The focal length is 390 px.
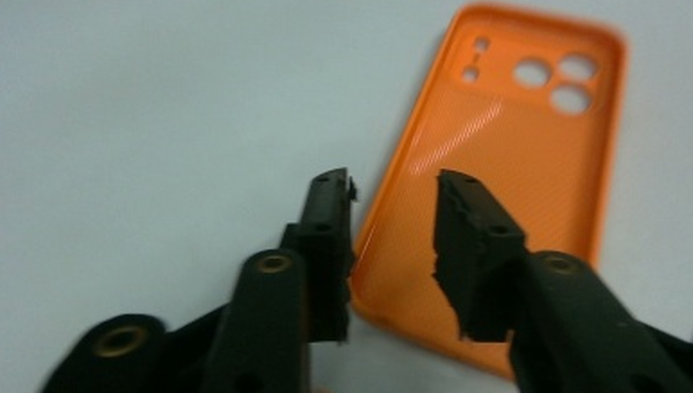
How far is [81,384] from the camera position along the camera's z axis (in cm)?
5.2

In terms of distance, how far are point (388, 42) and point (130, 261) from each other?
149 millimetres

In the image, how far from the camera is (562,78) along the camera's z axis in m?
0.168

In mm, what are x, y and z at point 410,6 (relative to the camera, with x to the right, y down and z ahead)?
(33, -100, 201)

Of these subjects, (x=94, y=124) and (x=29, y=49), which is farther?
(x=29, y=49)

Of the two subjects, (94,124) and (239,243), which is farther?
(94,124)

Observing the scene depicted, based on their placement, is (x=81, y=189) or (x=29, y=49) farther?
(x=29, y=49)

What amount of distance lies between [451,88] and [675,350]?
130 millimetres

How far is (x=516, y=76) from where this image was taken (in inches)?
6.74

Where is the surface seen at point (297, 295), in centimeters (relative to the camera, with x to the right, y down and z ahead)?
(-0.8, 1.6, 6.4)

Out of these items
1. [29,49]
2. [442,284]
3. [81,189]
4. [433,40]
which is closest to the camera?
[442,284]

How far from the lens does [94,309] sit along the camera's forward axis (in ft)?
0.458

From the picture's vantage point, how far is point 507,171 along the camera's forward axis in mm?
149

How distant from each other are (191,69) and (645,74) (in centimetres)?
21.1

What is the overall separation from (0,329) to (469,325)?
159 millimetres

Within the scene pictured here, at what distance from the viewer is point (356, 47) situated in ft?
0.624

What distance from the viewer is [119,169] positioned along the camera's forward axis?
168 mm

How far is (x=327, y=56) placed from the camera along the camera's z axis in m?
0.189

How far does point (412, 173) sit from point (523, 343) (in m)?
0.090

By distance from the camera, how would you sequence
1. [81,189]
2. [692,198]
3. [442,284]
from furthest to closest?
[81,189] > [692,198] > [442,284]

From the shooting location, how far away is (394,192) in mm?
149

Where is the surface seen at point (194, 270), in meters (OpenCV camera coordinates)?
(-0.055, 0.027, 0.143)
